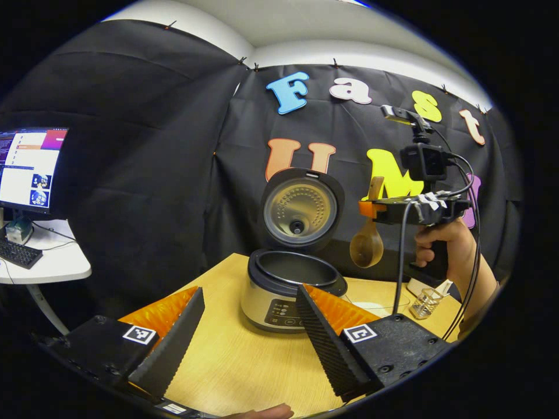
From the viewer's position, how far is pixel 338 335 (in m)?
0.07

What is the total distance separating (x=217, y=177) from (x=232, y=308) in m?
0.72

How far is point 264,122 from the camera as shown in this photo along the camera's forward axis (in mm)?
881

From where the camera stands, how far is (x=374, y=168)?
2.289 ft

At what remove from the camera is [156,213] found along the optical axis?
69.0 centimetres

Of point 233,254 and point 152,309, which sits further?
point 233,254

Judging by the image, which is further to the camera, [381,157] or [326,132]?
[326,132]

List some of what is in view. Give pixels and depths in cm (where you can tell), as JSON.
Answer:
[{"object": "rice cooker", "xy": [283, 291], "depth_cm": 28.1}, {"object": "small glass cup", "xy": [425, 302]}, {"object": "monitor", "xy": [21, 169]}, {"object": "wooden table", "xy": [237, 366]}]

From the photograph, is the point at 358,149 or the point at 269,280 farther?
the point at 358,149

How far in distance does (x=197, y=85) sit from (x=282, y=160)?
0.66 meters

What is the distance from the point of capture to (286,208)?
0.47 metres

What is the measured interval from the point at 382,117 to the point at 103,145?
122.6cm

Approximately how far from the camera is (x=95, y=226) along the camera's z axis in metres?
0.47

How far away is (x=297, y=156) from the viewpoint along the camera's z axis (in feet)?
2.69

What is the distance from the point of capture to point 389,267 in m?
0.69

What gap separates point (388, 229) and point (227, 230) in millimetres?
762

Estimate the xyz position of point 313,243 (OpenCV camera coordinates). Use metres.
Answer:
(0.093, 0.103, 0.483)

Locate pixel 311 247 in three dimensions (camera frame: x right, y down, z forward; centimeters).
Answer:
(8.8, 11.4, 48.6)
